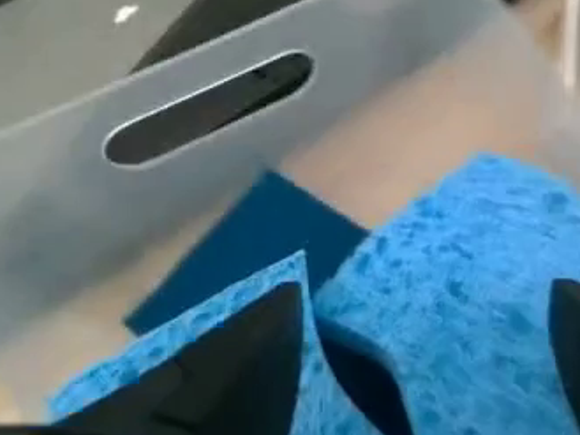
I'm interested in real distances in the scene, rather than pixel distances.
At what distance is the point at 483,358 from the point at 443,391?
0.42 inches

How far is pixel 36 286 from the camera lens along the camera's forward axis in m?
0.18

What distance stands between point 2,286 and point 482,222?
13.1 centimetres

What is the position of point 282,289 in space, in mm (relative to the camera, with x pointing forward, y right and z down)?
(102, -1, 13)

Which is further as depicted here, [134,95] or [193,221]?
[193,221]

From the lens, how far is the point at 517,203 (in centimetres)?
12.9

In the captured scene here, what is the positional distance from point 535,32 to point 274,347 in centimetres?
18.2

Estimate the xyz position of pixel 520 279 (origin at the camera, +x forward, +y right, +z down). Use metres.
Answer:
(0.119, 0.050, 0.013)

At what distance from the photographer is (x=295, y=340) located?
0.10 metres

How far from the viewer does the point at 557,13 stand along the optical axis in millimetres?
208

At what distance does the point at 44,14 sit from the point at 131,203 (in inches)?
53.30

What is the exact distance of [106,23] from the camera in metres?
1.32

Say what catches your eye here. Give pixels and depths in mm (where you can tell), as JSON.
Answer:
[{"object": "bright-blue sponges", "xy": [489, 282], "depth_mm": 120}, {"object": "small clear bin", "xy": [13, 212]}]

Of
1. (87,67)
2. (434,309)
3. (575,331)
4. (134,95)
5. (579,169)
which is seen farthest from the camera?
(87,67)

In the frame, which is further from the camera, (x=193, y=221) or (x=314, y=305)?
(x=193, y=221)

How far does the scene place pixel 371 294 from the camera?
0.13 metres

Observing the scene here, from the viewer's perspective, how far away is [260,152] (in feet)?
0.62

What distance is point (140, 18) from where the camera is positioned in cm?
131.5
